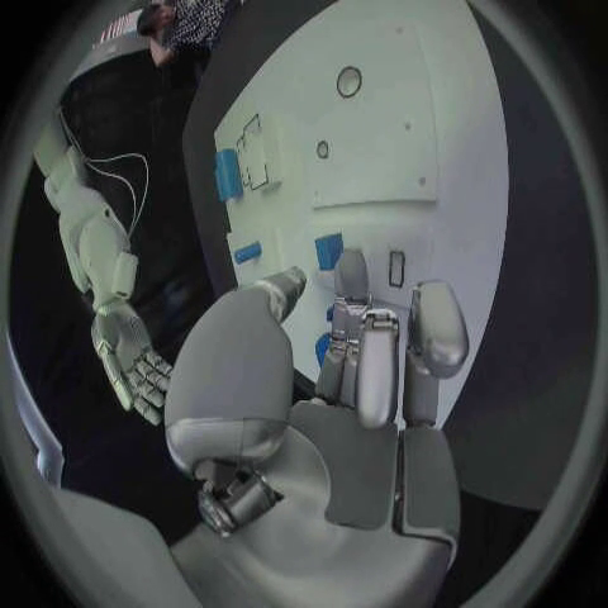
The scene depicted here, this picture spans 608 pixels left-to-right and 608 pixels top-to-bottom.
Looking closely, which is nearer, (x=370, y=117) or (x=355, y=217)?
(x=370, y=117)

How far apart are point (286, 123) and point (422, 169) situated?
0.14 metres

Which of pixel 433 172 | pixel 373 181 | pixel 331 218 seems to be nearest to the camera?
pixel 433 172

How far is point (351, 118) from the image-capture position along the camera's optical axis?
0.326 feet

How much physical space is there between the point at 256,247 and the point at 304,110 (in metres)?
0.15

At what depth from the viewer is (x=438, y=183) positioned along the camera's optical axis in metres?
0.08

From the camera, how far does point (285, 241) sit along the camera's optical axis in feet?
0.67

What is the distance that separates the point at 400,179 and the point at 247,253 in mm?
195

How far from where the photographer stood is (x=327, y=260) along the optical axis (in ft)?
0.43

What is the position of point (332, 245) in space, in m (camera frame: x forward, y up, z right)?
(0.135, 0.038, 0.021)

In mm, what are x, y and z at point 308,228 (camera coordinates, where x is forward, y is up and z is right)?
(173, 62, 2)

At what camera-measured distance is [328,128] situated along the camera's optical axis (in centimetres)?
11.4

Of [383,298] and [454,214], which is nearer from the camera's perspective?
[454,214]

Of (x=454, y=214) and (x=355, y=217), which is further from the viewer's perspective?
(x=355, y=217)

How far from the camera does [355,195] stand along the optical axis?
0.12m

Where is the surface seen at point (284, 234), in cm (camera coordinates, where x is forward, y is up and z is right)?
(20.3, 6.7, -2.8)

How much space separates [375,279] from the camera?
13.8cm

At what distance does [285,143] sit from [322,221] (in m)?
0.08

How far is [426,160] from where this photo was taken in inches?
3.14

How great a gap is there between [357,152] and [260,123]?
0.385ft

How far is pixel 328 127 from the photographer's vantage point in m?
0.11

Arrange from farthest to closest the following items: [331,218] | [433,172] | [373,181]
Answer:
1. [331,218]
2. [373,181]
3. [433,172]

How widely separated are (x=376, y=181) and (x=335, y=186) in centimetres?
3.8
